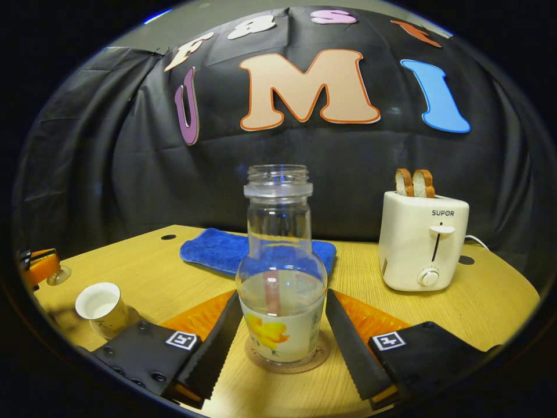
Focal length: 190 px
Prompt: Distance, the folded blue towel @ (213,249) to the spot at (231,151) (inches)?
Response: A string stretched from the folded blue towel @ (213,249) to the spot at (231,151) would measure 13.3 inches.

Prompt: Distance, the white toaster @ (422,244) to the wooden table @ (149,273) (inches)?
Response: A string stretched from the white toaster @ (422,244) to the wooden table @ (149,273) would measure 20.1 inches.

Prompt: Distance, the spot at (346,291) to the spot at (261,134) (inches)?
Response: A string stretched from the spot at (346,291) to the spot at (261,134) would measure 18.5 inches.

